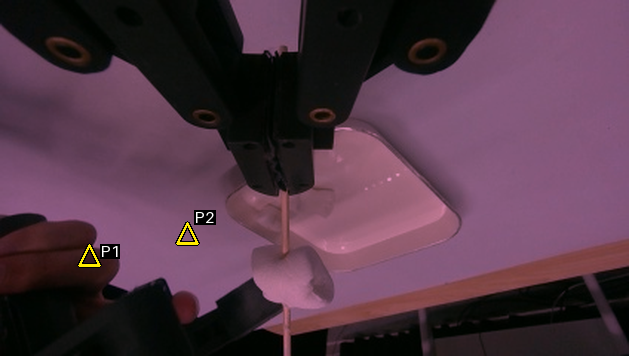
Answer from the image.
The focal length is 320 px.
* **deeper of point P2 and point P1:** Point P2
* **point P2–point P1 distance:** 0.170m
